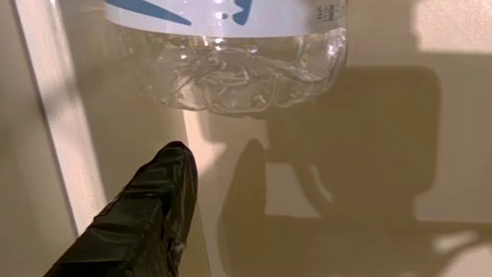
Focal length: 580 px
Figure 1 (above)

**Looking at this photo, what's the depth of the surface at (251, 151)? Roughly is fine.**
The range from the camera to the surface at (251, 151) is 23 centimetres.

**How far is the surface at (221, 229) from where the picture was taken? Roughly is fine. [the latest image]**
From the lens, the surface at (221, 229) is about 25 centimetres away.

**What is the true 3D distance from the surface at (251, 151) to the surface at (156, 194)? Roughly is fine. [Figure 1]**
Measured in 3D, the distance from the surface at (251, 151) to the surface at (156, 194) is 11 centimetres.

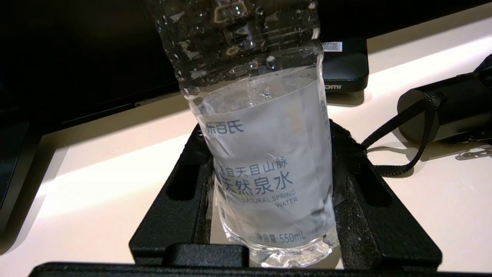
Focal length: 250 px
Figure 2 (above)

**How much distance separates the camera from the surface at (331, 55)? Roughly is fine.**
The distance between the lens and the surface at (331, 55) is 25 centimetres.

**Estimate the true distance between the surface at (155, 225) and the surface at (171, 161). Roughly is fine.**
The distance of the surface at (155, 225) from the surface at (171, 161) is about 15 centimetres.

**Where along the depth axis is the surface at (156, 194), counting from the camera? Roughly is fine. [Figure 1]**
The surface at (156, 194) has a depth from the camera of 12 centimetres.

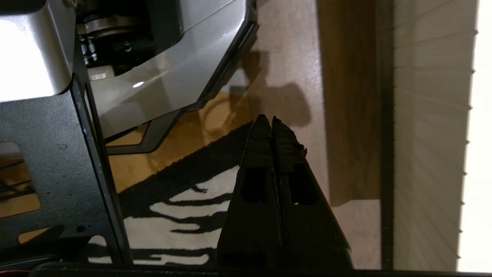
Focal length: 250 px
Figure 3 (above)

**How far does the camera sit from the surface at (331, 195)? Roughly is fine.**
The camera sees the surface at (331, 195) at a depth of 63 centimetres.

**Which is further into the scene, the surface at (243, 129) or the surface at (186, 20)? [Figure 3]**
Out of the surface at (243, 129) and the surface at (186, 20), the one further from the camera is the surface at (243, 129).

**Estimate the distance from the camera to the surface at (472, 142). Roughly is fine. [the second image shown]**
The image puts the surface at (472, 142) at a depth of 19 centimetres.

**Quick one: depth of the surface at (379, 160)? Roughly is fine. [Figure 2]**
Measured from the camera, the surface at (379, 160) is 19 centimetres away.

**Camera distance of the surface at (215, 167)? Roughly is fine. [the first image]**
The depth of the surface at (215, 167) is 24 centimetres.

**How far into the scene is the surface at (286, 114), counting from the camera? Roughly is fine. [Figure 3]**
The surface at (286, 114) sits 58 centimetres from the camera.

